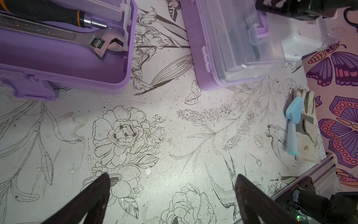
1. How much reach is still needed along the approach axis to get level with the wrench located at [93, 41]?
21.1 cm.
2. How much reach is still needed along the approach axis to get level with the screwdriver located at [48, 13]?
18.2 cm.
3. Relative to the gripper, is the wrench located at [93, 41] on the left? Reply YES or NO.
YES.
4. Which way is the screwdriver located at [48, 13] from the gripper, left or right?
Left.
